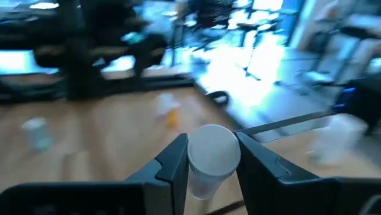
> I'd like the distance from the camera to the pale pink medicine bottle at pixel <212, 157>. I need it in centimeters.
~8.9 cm
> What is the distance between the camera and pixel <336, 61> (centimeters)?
~369.1 cm
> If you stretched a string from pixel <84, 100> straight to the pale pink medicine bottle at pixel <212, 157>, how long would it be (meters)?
~0.554 m
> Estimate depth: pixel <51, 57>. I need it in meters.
~0.485 m
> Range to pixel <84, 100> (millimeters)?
~540 mm
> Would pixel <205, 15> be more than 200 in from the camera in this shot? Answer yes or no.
No
